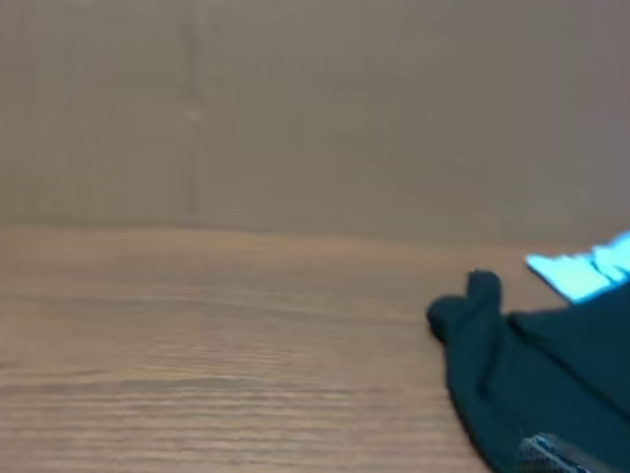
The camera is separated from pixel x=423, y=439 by 36.7cm.
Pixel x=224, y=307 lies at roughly 48.9cm from the camera.
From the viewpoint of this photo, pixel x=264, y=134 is 59.7cm away.
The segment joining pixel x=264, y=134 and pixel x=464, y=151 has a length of 19.7cm.
